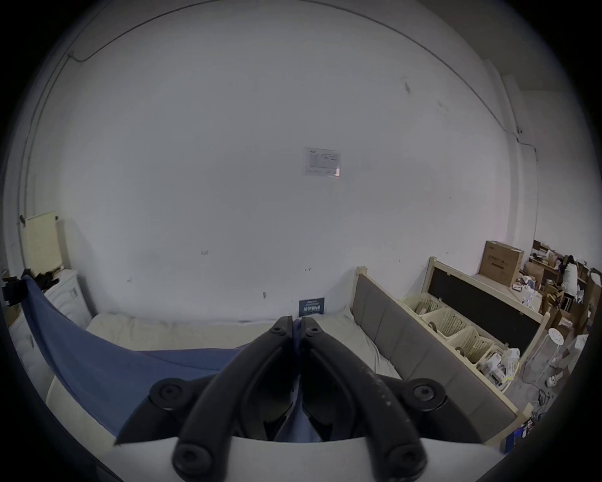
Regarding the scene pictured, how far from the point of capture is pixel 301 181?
0.99m

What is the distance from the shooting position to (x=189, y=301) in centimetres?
97.6

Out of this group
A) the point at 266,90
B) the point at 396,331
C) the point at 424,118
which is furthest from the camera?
the point at 424,118

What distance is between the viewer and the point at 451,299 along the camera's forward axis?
1096mm

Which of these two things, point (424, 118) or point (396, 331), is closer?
point (396, 331)

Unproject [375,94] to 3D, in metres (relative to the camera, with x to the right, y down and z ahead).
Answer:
(0.537, -1.058, 0.919)

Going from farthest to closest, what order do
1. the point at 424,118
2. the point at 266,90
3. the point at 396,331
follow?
1. the point at 424,118
2. the point at 266,90
3. the point at 396,331

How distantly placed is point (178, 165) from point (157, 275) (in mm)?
694

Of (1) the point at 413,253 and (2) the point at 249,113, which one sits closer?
(2) the point at 249,113

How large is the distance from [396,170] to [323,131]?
59.5 cm

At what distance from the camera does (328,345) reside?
0.07 meters

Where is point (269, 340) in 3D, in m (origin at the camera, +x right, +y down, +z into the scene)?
(-0.016, 0.050, 0.080)

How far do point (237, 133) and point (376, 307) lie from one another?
1.20 m

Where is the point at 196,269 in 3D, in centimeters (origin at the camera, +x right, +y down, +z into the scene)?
(-63.6, 16.7, 95.4)

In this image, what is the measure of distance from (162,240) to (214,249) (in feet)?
1.16

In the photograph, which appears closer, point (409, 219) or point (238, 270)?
point (238, 270)

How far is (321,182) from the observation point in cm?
101.3

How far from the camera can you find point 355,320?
1.01m

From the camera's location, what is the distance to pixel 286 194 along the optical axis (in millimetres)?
985

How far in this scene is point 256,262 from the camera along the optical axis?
1.03m

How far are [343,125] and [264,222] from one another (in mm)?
788

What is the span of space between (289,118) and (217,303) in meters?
1.22

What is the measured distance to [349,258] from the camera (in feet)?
3.85
